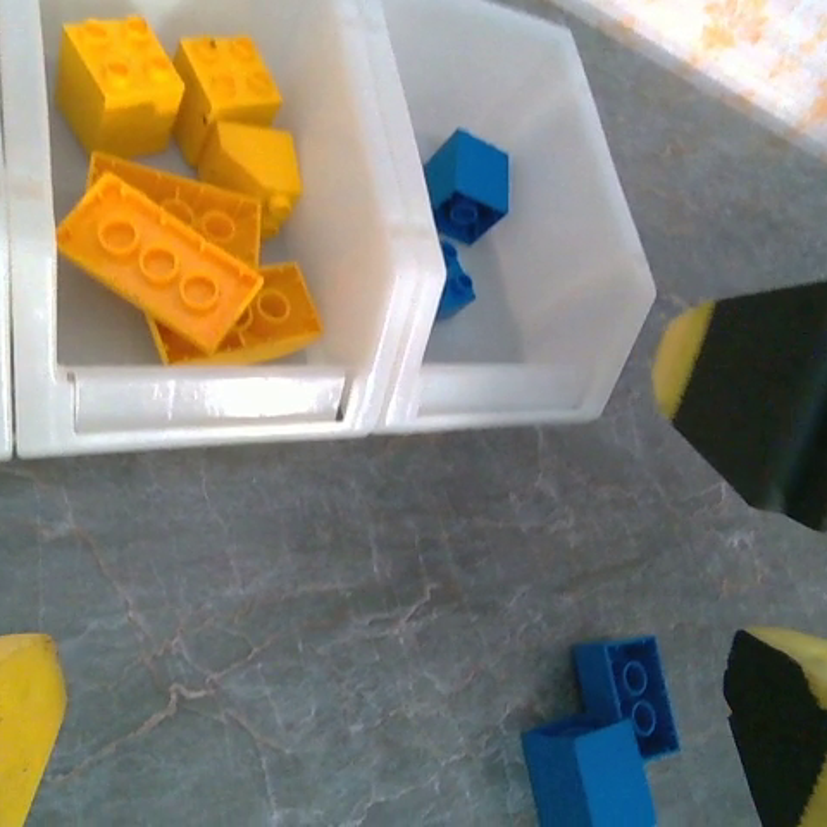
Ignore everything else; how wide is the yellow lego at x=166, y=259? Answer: 0.032 metres
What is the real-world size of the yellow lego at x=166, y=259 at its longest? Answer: 0.064 metres
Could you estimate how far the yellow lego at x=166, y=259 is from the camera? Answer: 0.231 metres
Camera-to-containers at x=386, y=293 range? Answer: 0.225 metres
